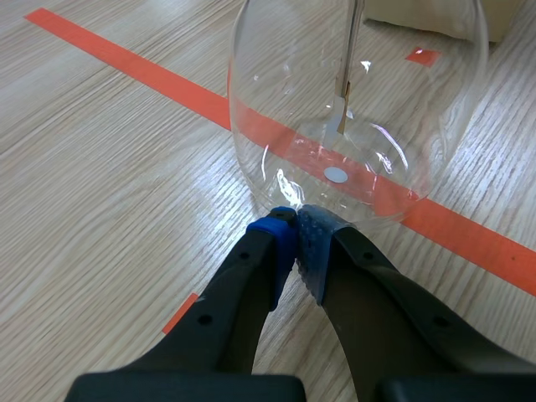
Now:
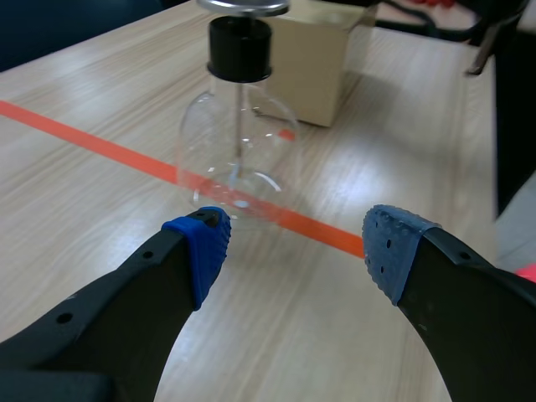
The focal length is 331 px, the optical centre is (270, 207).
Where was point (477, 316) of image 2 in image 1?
on the gripper
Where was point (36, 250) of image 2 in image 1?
[42, 224]
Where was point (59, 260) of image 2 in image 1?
[67, 243]
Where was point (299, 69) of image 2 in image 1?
out of view
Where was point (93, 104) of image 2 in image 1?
[145, 11]
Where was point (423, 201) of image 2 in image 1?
out of view
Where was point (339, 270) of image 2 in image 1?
[514, 334]
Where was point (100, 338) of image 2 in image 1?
on the gripper
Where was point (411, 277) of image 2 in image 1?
on the gripper
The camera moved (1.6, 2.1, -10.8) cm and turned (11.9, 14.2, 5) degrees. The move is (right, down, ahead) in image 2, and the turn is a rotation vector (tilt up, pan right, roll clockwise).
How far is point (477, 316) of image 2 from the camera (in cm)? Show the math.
Same point in image 1: it moves with the camera, so can't triangulate
Depth by eye ≈ 8.1 cm
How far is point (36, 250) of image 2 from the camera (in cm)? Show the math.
Same point in image 1: (42, 224)
Lens distortion: small
With the camera's turn undone = (42, 224) rotated by (-11.9, -14.2, -5) degrees = (-117, 339)
Parallax in x = -117 − 36 = -153 px
Pixels from centre = -117 − 270 = -387 px
Depth = (focal length × move right − pixels from centre × move ahead) / parallax = (331 × 1.6 − (-387) × (-10.8)) / (-153) = (529.6 − 4179.6) / (-153) = -3650 / (-153) = 23.9 cm
